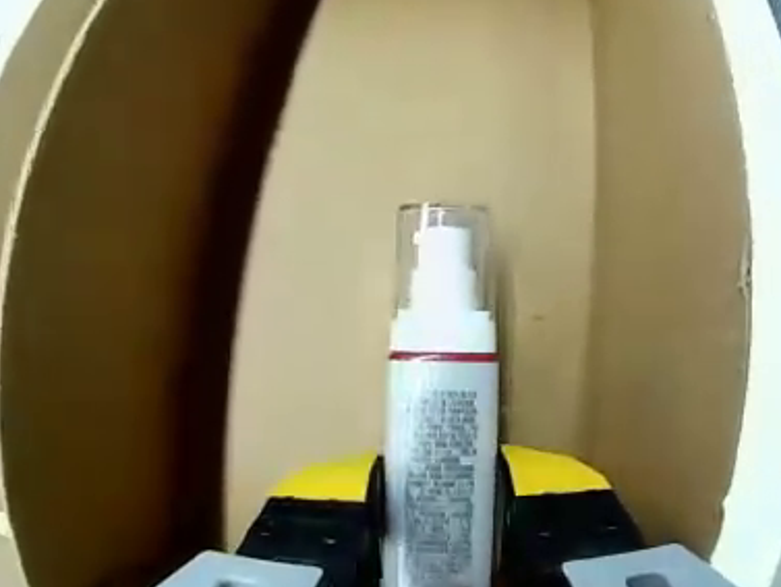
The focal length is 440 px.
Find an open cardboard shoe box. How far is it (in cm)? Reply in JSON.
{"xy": [448, 77], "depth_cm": 16.6}
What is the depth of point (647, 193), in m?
0.111
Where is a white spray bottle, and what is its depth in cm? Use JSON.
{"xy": [444, 471], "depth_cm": 9.4}
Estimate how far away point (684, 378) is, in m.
0.079
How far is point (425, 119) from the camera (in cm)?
16.3
